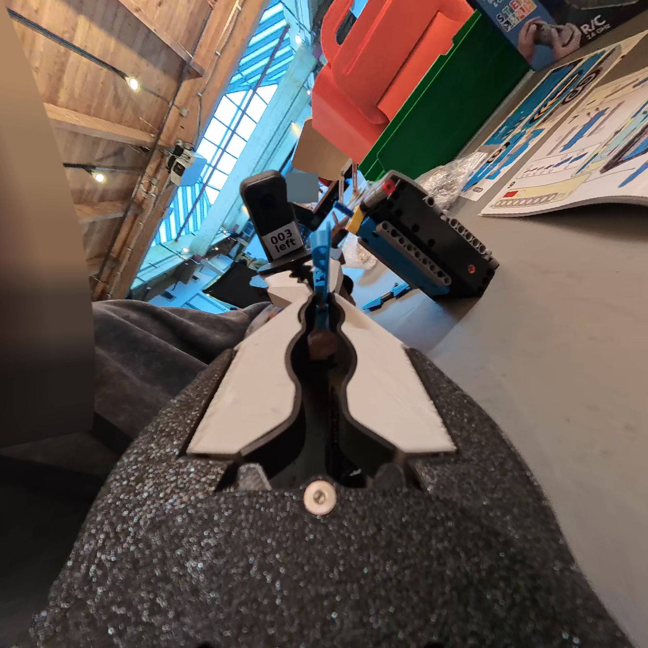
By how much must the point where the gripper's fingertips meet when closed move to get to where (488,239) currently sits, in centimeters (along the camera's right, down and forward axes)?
(14.8, -6.1, 9.1)

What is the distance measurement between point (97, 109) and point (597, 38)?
4.807 m

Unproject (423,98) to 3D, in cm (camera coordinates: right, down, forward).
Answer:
(14.4, -32.7, 39.4)

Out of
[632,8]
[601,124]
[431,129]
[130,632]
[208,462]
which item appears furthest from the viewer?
[431,129]

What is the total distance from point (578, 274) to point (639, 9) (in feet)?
1.015

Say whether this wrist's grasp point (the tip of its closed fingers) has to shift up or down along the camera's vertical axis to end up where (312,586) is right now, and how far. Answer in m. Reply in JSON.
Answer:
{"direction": "down", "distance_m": 0.055}

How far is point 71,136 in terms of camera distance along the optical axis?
3149 millimetres

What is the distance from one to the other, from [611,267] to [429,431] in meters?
0.156

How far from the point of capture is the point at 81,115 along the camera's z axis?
122.10 inches

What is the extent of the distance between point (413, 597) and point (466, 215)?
0.340 m

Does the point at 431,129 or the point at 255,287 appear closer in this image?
the point at 255,287

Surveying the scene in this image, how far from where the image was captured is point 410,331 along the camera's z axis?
261mm

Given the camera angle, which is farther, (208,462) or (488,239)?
(488,239)

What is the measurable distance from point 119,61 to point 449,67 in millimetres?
4601

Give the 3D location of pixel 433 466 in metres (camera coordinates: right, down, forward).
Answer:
(0.024, 0.032, 0.060)

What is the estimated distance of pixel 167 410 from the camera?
0.073 meters

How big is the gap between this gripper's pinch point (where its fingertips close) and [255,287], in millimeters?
100

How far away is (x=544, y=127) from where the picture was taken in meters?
0.274

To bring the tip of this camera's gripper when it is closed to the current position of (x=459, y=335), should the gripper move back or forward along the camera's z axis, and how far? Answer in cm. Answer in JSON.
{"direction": "forward", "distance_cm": 5.3}

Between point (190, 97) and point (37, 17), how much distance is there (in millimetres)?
2184

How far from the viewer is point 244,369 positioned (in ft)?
0.285

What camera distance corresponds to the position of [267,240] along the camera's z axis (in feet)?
0.949

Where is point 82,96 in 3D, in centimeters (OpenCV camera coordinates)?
(-267.3, -252.4, 301.0)

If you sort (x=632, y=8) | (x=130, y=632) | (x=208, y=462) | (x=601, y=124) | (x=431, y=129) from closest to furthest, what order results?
1. (x=130, y=632)
2. (x=208, y=462)
3. (x=601, y=124)
4. (x=632, y=8)
5. (x=431, y=129)

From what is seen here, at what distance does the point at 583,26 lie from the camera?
285mm

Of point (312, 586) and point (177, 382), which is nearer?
point (312, 586)

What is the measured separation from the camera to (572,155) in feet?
0.681
